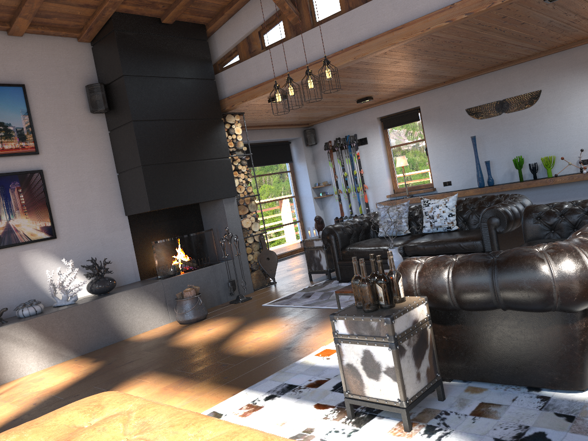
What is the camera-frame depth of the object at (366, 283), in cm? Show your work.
Opposite edges: (362, 258), (370, 311)
True size parallel to the image plane ≈ 29.1 cm
Size in the image = √((370 − 362)² + (311 − 258)²) = 54 px
Focal length ≈ 510 px
Depth = focal length × true size ÷ size in the image = 510 × 29.1 ÷ 54 = 274.8 cm
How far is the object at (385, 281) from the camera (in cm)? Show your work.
Opposite edges: (379, 255), (387, 308)
True size parallel to the image plane ≈ 29.2 cm
Size in the image = √((387 − 379)² + (308 − 255)²) = 54 px
Depth = focal length × true size ÷ size in the image = 510 × 29.2 ÷ 54 = 275.8 cm
